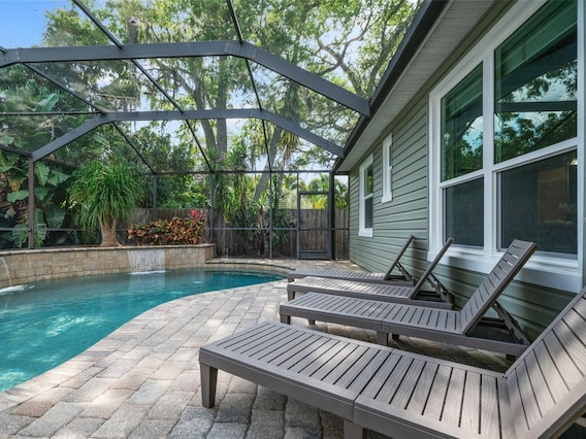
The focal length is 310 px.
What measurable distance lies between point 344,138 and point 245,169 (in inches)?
137

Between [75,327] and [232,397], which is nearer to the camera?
[232,397]

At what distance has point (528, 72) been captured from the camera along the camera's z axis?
7.44 feet

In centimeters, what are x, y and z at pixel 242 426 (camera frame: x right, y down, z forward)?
(-27, 109, 161)

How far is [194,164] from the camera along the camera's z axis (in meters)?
11.2

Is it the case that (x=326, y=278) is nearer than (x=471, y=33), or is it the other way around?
(x=471, y=33)

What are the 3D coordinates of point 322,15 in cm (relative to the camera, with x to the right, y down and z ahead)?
(92, -644, 971)

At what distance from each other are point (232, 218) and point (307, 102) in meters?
4.60

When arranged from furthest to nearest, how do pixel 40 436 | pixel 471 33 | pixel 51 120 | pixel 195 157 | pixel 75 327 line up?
pixel 195 157 → pixel 51 120 → pixel 75 327 → pixel 471 33 → pixel 40 436

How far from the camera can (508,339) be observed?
2.01 m

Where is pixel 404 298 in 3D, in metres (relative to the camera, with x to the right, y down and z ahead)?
(1.10, 0.78, 3.04)

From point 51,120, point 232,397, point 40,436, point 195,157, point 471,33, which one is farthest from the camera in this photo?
point 195,157

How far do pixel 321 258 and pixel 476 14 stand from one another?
26.6 feet

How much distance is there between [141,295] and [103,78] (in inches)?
192

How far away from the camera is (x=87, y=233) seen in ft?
31.6

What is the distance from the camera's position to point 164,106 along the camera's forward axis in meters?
8.16

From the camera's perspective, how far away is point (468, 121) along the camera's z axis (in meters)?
3.10

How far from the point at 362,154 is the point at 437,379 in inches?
265

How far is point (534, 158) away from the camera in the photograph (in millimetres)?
2209

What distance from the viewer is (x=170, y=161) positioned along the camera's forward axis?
35.9 feet

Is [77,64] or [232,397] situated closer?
[232,397]

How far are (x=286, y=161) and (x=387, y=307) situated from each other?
28.5ft

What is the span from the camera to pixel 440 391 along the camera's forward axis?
4.41 ft
